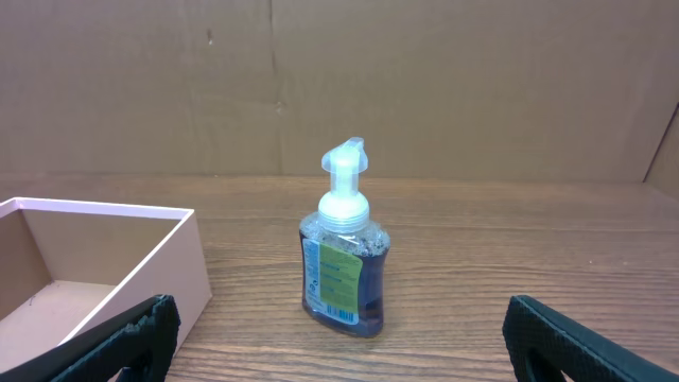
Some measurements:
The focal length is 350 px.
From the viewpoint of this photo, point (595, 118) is 576mm away.
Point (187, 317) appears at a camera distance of 309mm.
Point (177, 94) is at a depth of 578mm.
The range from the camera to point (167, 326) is 92mm.
